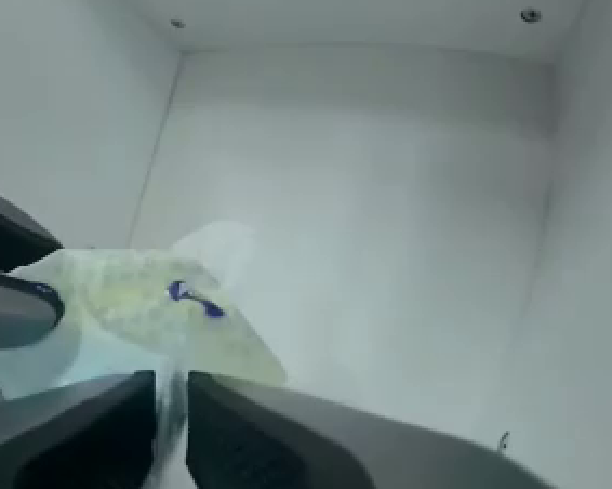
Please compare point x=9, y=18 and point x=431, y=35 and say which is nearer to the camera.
point x=9, y=18
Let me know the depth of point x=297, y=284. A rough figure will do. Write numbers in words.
twelve inches
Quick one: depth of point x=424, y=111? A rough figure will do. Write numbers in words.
eleven inches
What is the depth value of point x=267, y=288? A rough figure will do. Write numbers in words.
twelve inches
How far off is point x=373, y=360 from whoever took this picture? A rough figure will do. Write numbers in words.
eleven inches
